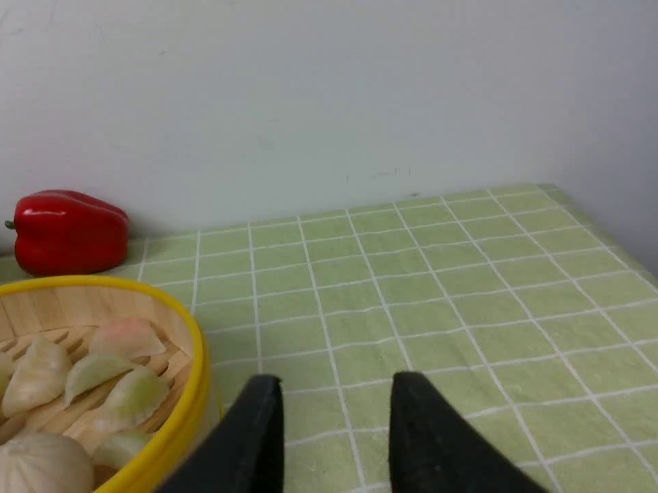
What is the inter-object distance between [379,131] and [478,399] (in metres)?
0.30

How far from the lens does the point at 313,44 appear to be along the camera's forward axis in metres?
0.54

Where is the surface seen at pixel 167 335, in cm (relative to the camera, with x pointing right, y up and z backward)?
(-10.2, -5.6, -38.8)

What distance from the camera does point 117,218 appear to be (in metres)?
0.54

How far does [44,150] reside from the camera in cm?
54.1

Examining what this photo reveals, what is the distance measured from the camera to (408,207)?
0.61 meters

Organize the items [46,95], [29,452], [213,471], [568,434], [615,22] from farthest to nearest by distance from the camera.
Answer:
[615,22] → [46,95] → [568,434] → [29,452] → [213,471]

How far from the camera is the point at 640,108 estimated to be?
615 millimetres

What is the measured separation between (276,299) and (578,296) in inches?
8.77

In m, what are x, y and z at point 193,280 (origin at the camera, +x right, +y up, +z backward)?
(-0.113, -0.028, -0.516)

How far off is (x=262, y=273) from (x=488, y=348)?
19.8 centimetres

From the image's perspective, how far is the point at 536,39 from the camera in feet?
1.86

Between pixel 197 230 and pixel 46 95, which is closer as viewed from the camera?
pixel 46 95

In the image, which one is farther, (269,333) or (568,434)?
(269,333)

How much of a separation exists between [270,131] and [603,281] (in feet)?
1.00

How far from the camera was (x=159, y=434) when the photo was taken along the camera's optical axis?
0.27 meters

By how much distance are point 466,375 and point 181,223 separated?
325mm

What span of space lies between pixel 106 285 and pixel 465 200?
355mm

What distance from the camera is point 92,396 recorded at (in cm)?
35.4

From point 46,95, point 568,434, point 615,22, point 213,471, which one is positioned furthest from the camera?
point 615,22

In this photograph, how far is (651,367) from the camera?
1.263 ft

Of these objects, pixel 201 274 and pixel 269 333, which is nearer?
pixel 269 333

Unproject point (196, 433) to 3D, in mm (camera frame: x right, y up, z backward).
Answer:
(-61, -87, -285)
